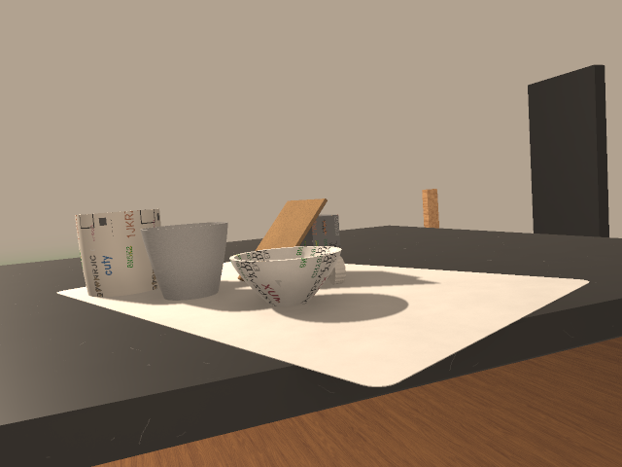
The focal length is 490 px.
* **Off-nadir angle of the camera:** 86 deg
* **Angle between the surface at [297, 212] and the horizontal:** 50 deg
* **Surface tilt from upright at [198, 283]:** 15 deg
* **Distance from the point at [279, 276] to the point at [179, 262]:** 12.7 cm
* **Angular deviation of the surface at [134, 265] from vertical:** 4 deg
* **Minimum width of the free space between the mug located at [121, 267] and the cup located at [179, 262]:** 2.2 cm
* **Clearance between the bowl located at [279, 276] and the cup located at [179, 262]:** 3.9 cm
